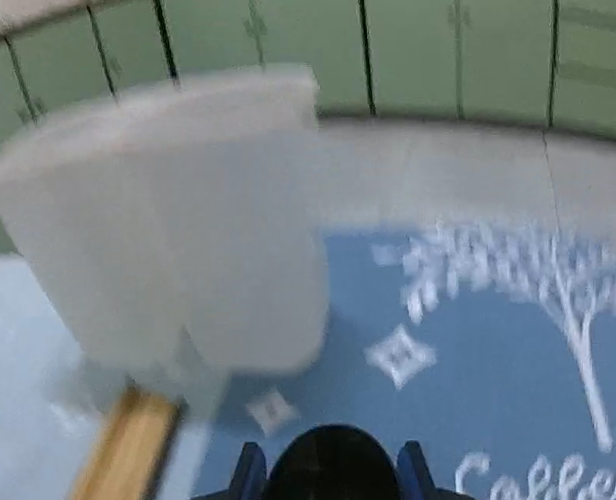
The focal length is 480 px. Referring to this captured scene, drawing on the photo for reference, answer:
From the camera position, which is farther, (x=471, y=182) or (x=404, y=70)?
(x=404, y=70)

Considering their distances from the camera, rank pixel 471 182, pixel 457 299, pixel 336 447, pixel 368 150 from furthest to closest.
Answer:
pixel 368 150
pixel 471 182
pixel 457 299
pixel 336 447

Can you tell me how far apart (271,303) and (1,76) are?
1580 millimetres

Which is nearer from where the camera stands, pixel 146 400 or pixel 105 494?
pixel 105 494

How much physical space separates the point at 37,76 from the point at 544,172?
1.76 metres

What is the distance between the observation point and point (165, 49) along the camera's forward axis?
82.06 inches

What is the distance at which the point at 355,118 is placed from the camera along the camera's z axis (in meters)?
2.06

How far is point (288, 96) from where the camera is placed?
157 mm

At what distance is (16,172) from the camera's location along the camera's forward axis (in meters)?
0.17

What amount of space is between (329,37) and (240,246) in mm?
1890

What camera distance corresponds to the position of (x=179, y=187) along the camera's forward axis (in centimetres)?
16.4

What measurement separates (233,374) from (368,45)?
1845 millimetres

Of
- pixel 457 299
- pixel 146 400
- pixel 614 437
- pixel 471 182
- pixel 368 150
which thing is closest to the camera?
pixel 614 437

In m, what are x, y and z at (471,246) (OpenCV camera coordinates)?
(0.099, -0.005, 0.281)

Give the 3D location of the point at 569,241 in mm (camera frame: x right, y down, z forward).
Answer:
(166, -11, 275)

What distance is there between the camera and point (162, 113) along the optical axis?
0.644 ft

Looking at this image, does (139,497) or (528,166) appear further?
(528,166)

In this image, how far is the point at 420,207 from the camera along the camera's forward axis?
1.35m

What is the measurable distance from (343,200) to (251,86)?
124.9cm

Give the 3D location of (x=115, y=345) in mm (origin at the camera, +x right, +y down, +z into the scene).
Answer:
(-101, 46, 231)

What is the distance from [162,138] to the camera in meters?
0.15

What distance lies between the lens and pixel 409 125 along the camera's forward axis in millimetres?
1930

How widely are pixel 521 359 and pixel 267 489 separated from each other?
0.487ft
